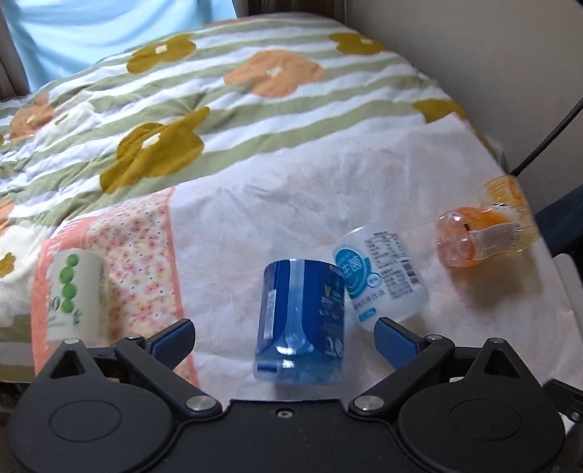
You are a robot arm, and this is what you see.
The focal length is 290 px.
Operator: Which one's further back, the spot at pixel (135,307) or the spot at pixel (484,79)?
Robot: the spot at pixel (484,79)
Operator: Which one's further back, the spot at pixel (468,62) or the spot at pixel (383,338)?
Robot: the spot at pixel (468,62)
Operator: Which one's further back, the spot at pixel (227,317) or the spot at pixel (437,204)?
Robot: the spot at pixel (437,204)
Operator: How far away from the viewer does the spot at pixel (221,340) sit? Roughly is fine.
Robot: 9 inches
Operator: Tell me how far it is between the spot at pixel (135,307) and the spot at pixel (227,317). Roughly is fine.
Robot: 4 inches
